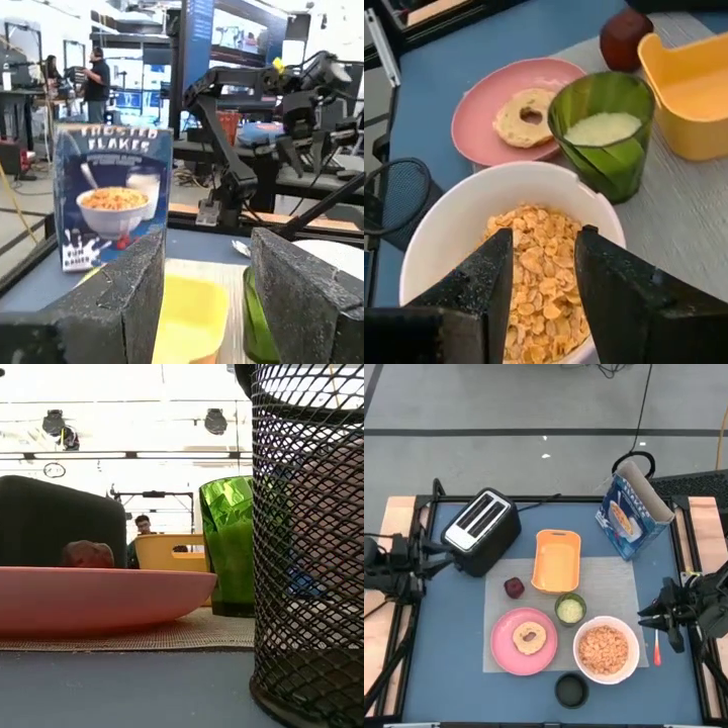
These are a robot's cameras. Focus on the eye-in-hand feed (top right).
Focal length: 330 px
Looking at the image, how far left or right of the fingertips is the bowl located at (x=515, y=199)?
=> left by 0.5 cm
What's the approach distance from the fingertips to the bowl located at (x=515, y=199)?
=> approximately 18.5 cm
